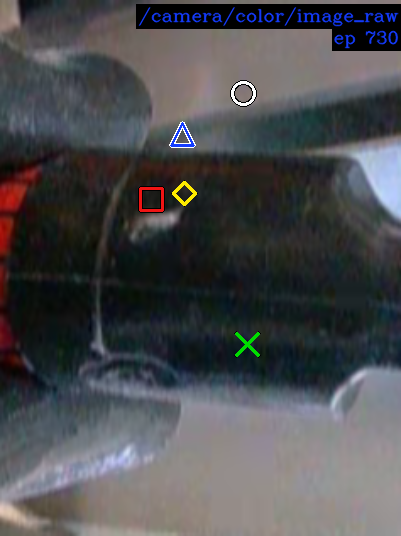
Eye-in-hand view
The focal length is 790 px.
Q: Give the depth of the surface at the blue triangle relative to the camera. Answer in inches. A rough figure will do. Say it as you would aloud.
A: Twenty-two inches
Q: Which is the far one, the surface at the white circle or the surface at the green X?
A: The surface at the white circle
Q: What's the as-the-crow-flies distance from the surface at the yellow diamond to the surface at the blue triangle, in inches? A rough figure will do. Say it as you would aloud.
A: Nineteen inches
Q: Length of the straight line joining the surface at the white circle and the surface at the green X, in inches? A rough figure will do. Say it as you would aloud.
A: Twenty inches
